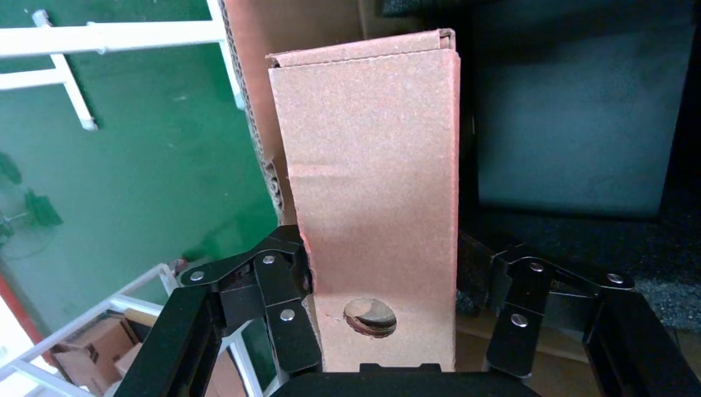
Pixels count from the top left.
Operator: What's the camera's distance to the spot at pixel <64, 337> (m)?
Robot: approx. 1.379 m
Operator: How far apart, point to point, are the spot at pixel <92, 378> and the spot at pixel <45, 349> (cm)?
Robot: approx. 20.2 cm
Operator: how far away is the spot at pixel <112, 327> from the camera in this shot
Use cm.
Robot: approx. 138.7 cm
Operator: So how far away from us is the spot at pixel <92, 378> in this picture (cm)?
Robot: approx. 134.6 cm
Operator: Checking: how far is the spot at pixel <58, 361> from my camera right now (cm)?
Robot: approx. 137.1 cm
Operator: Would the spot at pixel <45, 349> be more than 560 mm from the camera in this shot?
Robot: yes
